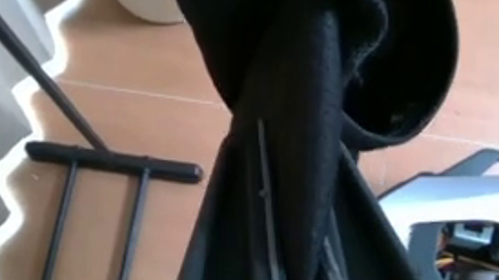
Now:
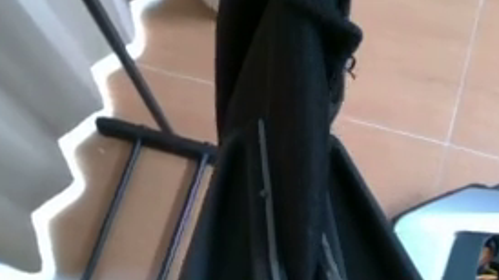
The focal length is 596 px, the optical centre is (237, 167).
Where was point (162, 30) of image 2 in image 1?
[83, 40]
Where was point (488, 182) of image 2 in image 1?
[435, 169]
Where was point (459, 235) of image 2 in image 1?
[416, 227]
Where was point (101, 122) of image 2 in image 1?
[31, 147]
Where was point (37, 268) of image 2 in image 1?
out of view
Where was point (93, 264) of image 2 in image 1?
out of view
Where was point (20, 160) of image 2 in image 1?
out of view
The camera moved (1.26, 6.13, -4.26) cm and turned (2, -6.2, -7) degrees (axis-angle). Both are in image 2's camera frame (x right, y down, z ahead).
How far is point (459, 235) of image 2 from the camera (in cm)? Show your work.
Same point in image 1: (416, 227)
Lens distortion: small
With the camera's turn undone = (416, 227) rotated by (-2, 6.2, 7) degrees = (479, 277)
Shift in y = 277 − 235 = 42 px
Pixels from centre = 277 − 167 = 110 px
Depth = (focal length × move down − pixels from centre × move ahead) ÷ shift = (596 × 6.13 − 110 × (-4.26)) ÷ 42 = (3653.48 − (-468.6)) ÷ 42 = 4122.08 ÷ 42 = 98.1 cm
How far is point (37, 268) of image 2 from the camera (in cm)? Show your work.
Same point in image 1: out of view, so can't triangulate
Depth by eye ≈ 135.5 cm
